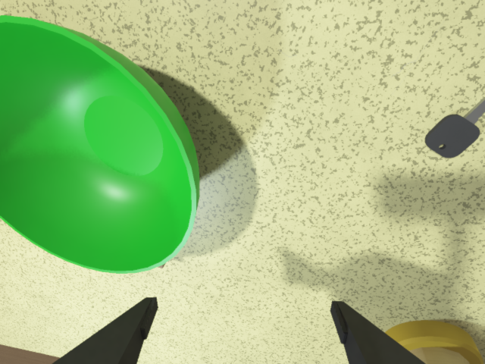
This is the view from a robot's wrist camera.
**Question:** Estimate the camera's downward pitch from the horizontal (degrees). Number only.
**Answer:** 57

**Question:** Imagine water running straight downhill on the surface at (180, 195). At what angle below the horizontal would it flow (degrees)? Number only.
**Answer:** 51

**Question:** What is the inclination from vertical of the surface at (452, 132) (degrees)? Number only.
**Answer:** 90

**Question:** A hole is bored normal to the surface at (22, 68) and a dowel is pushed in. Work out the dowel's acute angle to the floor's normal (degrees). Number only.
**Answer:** 59

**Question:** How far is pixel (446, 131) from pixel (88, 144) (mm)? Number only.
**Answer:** 283

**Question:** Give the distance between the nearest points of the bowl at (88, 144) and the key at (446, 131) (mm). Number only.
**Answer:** 157

